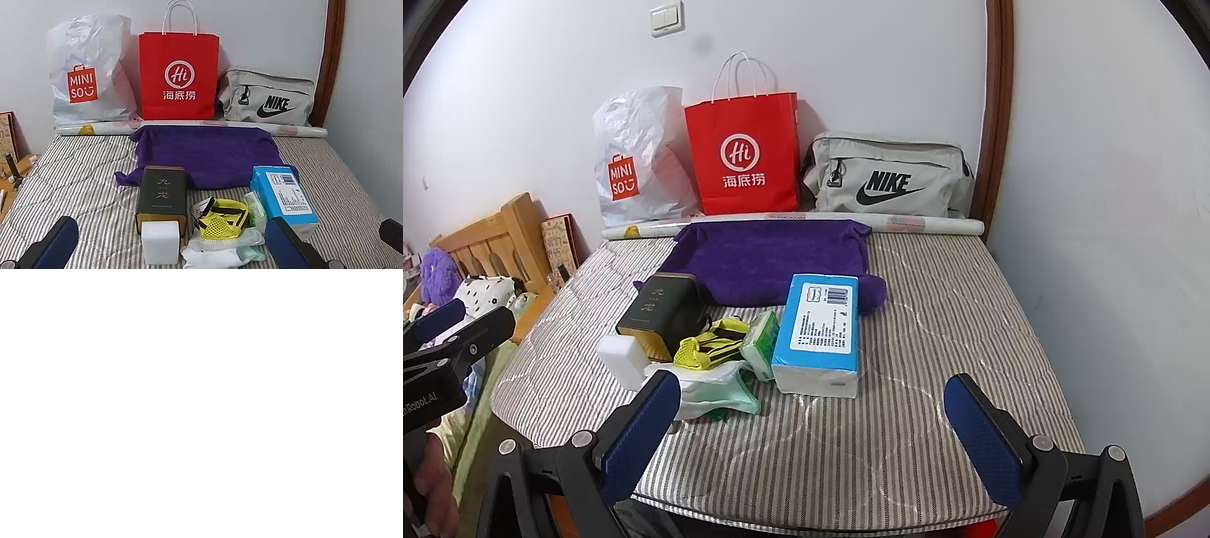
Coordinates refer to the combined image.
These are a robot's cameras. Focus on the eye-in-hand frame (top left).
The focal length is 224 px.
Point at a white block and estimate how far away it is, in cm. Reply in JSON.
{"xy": [161, 242], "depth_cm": 27.9}
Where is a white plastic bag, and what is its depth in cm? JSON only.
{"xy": [89, 72], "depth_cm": 54.1}
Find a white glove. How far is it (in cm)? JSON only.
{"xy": [211, 262], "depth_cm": 27.5}
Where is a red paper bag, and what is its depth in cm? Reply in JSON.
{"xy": [178, 76], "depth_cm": 61.9}
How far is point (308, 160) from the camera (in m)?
0.561
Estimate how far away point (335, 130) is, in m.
0.729
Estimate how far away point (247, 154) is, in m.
0.561
